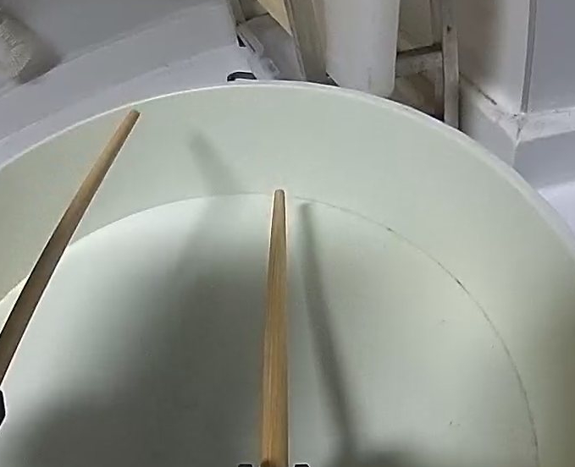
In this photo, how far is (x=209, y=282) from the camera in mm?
217

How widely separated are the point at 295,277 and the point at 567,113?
0.542 ft

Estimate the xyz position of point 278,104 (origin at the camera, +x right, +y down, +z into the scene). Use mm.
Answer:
(-3, -54, 213)

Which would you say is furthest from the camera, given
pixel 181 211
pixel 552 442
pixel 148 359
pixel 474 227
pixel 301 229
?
pixel 181 211

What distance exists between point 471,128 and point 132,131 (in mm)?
169

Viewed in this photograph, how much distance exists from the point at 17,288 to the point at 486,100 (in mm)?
256

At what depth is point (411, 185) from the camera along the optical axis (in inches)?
7.71

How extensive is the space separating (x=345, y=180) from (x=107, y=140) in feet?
0.358

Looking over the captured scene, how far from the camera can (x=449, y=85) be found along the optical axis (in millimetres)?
256

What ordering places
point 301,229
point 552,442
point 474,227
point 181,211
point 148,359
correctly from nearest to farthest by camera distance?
point 552,442, point 474,227, point 148,359, point 301,229, point 181,211

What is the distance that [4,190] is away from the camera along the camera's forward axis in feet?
0.727

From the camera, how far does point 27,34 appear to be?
38.0cm

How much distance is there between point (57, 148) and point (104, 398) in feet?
0.386

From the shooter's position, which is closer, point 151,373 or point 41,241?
point 151,373

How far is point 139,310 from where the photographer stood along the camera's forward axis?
0.214 meters

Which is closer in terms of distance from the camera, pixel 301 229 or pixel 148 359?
pixel 148 359

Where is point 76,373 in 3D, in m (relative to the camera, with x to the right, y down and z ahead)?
(-0.088, 0.055, 0.199)

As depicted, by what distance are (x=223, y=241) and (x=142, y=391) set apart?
0.076 m

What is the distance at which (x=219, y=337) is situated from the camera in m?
0.198

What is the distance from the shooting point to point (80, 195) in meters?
0.183

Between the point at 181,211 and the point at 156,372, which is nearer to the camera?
the point at 156,372

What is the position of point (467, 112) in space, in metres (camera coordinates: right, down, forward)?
(0.094, -0.068, 0.263)

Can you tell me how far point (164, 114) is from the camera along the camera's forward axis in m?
0.227
